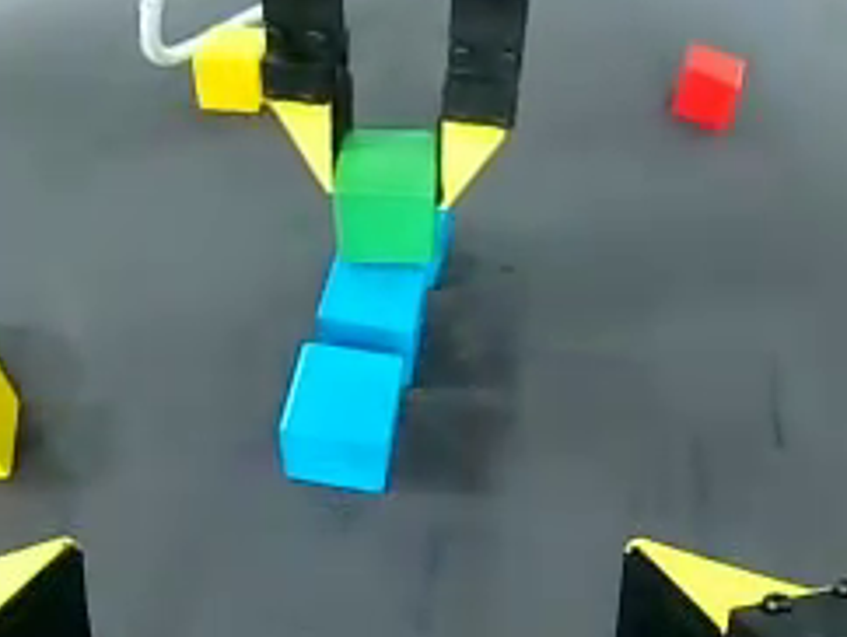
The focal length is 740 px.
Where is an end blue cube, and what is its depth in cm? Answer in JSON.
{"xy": [344, 397], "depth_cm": 20.1}
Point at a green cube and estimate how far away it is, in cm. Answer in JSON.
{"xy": [383, 169], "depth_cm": 22.0}
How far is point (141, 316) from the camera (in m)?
0.256
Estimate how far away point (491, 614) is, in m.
0.189
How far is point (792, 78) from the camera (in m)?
0.389
